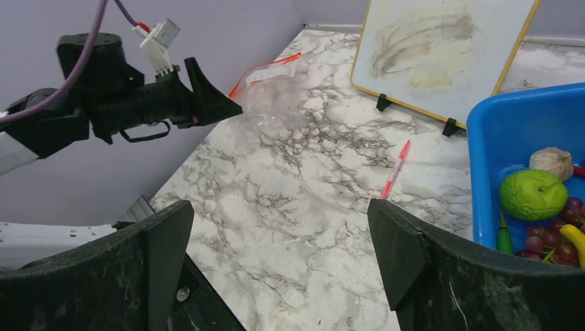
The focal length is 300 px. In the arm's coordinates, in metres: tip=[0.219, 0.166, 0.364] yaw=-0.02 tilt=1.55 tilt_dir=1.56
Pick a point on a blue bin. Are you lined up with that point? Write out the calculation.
Blue bin: at (523, 122)
Spot straight below the gripper: (402, 328)
Gap right in the picture ≈ 0.217 m
Gap up in the picture ≈ 0.203 m
Picture right, in the arm's axes = (cos(yaw), sin(yaw)) = (cos(-0.02), sin(-0.02)) = (1.000, -0.020)
Picture up, in the arm's axes = (-sin(yaw), cos(yaw)) = (0.020, 1.000)
Move = gap right * picture right + gap up * picture up = 0.217 * (1.000, -0.020) + 0.203 * (0.020, 1.000) = (0.221, 0.199) m
Goal = tip + move = (0.219, 0.166) + (0.221, 0.199) = (0.440, 0.365) m
Distance to move = sqrt(0.221^2 + 0.199^2) = 0.297 m
Lined up (within 0.02 m)? 0.297 >= 0.02, so no
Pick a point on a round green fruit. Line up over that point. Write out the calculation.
Round green fruit: at (532, 189)
Spot straight below the gripper: (402, 328)
Gap right in the picture ≈ 0.192 m
Gap up in the picture ≈ 0.117 m
Picture right, in the arm's axes = (cos(yaw), sin(yaw)) = (cos(-0.02), sin(-0.02)) = (1.000, -0.020)
Picture up, in the arm's axes = (-sin(yaw), cos(yaw)) = (0.020, 1.000)
Move = gap right * picture right + gap up * picture up = 0.192 * (1.000, -0.020) + 0.117 * (0.020, 1.000) = (0.194, 0.113) m
Goal = tip + move = (0.219, 0.166) + (0.194, 0.113) = (0.413, 0.279) m
Distance to move = sqrt(0.194^2 + 0.113^2) = 0.225 m
Lined up before moving (within 0.02 m)? 0.225 >= 0.02, so no
